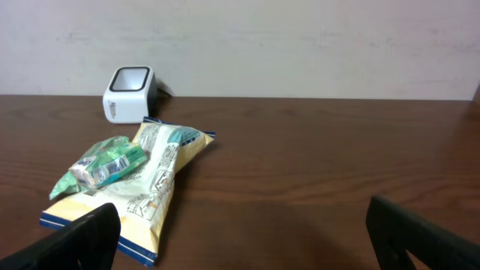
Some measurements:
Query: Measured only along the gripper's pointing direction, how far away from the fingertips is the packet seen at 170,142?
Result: Approx. 220 mm.
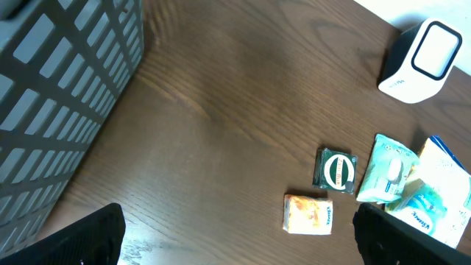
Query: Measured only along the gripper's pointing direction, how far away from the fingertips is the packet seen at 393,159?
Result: Approx. 268 mm.
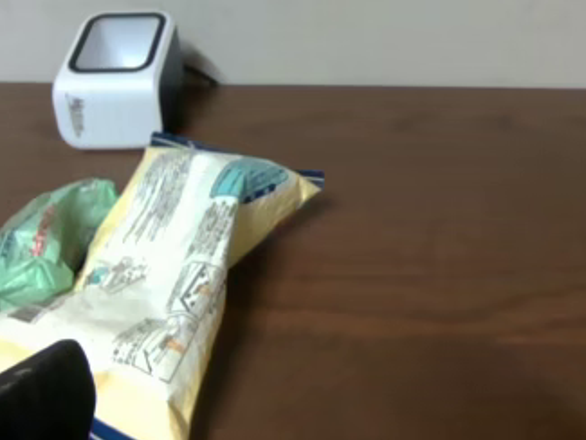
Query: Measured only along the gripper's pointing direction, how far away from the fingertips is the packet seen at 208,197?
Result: Approx. 221 mm.
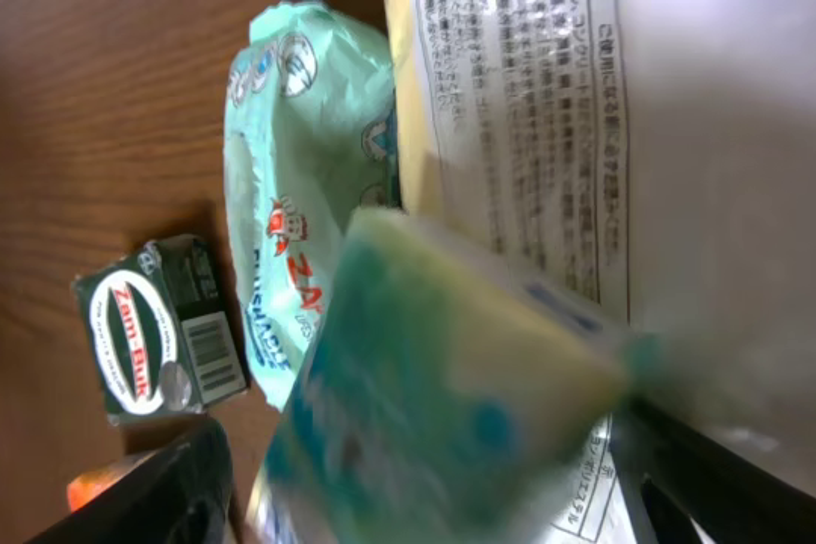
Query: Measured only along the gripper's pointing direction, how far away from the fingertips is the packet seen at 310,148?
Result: Approx. 39 mm.
